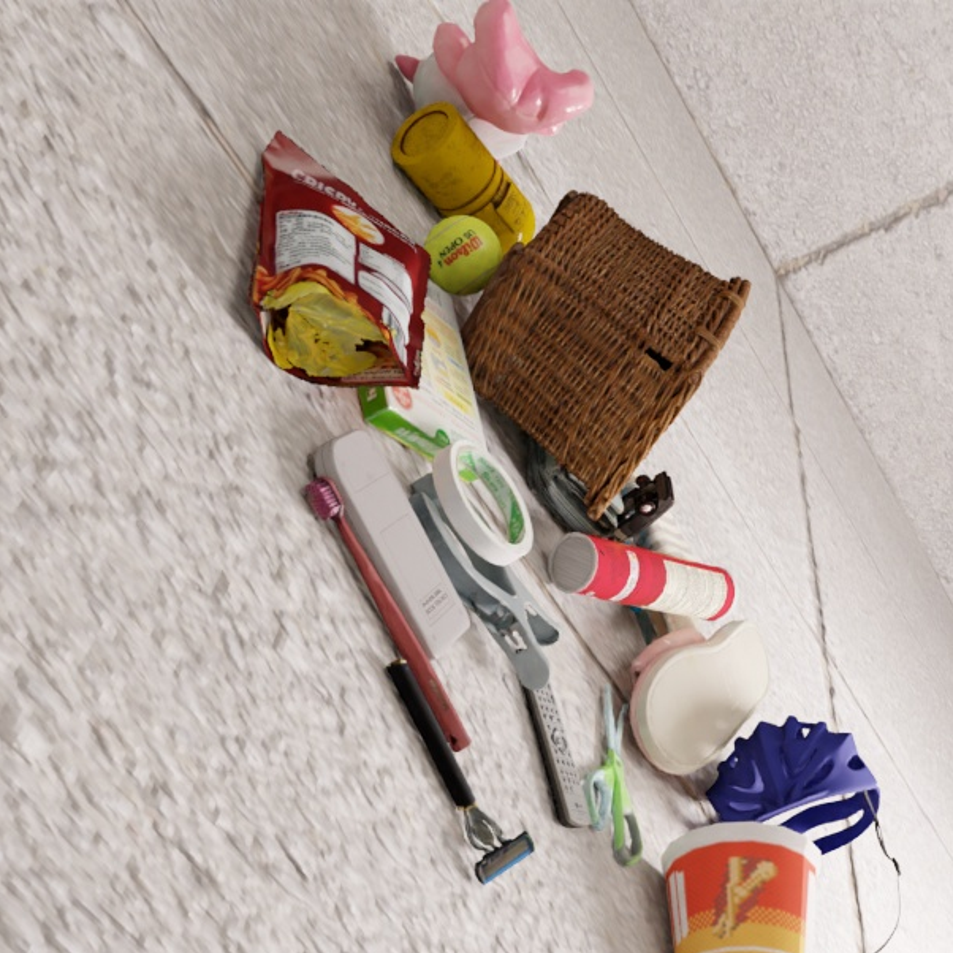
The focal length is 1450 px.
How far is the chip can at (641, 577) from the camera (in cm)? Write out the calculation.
Opposite edges: (549, 557), (735, 601)
Actual size across the line of sight ≈ 16.5 cm
Apparent size = √((735 − 549)² + (601 − 557)²) = 191 px
Depth = focal length × actual size ÷ apparent size = 1450 × 16.5 ÷ 191 = 125.3 cm
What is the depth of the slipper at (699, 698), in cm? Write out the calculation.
Opposite edges: (692, 641), (692, 774)
Actual size across the line of sight ≈ 12.0 cm
Apparent size = 774 − 641 = 133 px
Depth = focal length × actual size ÷ apparent size = 1450 × 12.0 ÷ 133 = 130.8 cm
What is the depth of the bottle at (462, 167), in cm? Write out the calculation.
Opposite edges: (415, 111), (524, 243)
Actual size across the line of sight ≈ 15.4 cm
Apparent size = √((524 − 415)² + (243 − 111)²) = 171 px
Depth = focal length × actual size ÷ apparent size = 1450 × 15.4 ÷ 171 = 130.6 cm
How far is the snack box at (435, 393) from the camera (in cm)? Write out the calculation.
Opposite edges: (429, 282), (470, 442)
Actual size across the line of sight ≈ 12.3 cm
Apparent size = √((470 − 429)² + (442 − 282)²) = 165 px
Depth = focal length × actual size ÷ apparent size = 1450 × 12.3 ÷ 165 = 108.1 cm
